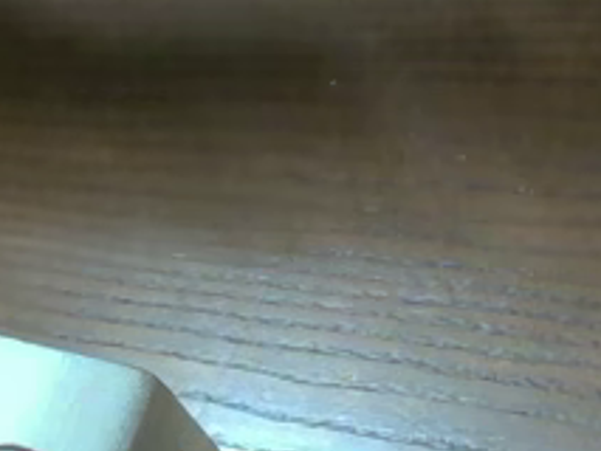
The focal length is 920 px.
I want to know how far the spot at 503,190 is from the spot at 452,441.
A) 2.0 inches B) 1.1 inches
A)
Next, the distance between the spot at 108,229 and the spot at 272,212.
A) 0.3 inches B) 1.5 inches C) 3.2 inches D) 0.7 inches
B)
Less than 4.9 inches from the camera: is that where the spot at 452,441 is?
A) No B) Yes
A)
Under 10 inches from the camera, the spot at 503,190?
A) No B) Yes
B)
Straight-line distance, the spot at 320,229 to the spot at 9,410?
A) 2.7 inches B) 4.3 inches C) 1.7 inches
B)
